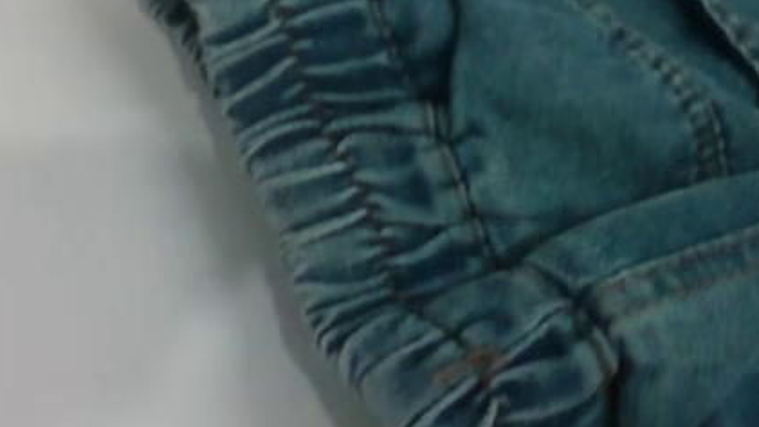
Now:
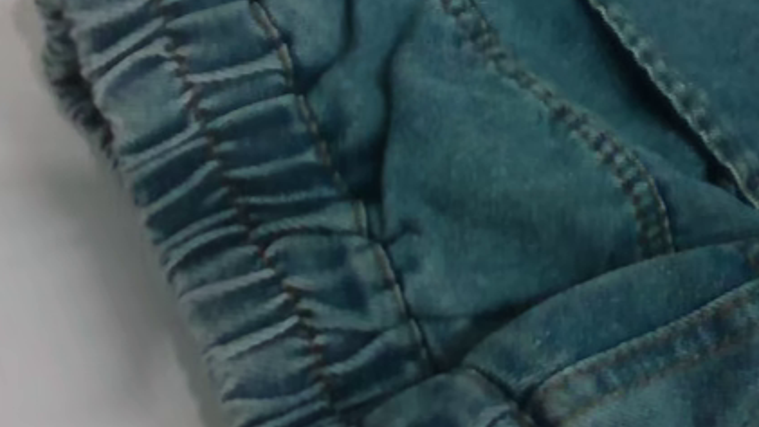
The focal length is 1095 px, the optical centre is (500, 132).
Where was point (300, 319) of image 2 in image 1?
[368, 212]
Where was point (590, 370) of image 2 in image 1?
[649, 273]
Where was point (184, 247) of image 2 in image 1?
[262, 137]
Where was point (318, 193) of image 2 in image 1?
[388, 94]
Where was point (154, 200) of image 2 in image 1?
[235, 91]
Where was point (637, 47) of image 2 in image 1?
out of view
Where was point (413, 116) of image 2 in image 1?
[480, 27]
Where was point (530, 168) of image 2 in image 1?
[592, 82]
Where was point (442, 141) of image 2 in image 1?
[508, 52]
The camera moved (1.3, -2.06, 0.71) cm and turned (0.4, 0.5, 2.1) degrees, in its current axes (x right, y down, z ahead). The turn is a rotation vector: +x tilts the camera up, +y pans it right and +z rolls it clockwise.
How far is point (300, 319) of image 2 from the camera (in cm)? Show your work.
In image 1: (368, 212)
Lens distortion: small
Without the rotation = (368, 212) rotated by (-0.4, -0.5, -2.1) degrees = (361, 225)
Shift in y = 225 − 319 = -94 px
Pixels from centre = 225 − 132 = 93 px
Depth = (focal length × move down − pixels from centre × move ahead) ÷ shift = (1095 × (-2.06) − 93 × 0.71) ÷ (-94) = (-2255.7 − 66.03) ÷ (-94) = -2321.73 ÷ (-94) = 24.7 cm
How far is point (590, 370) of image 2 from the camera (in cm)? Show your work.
In image 1: (649, 273)
Lens distortion: small
Without the rotation = (649, 273) rotated by (-0.4, -0.5, -2.1) degrees = (645, 275)
Shift in y = 275 − 370 = -95 px
Pixels from centre = 275 − 132 = 143 px
Depth = (focal length × move down − pixels from centre × move ahead) ÷ shift = (1095 × (-2.06) − 143 × 0.71) ÷ (-95) = (-2255.7 − 101.53) ÷ (-95) = -2357.23 ÷ (-95) = 24.8 cm
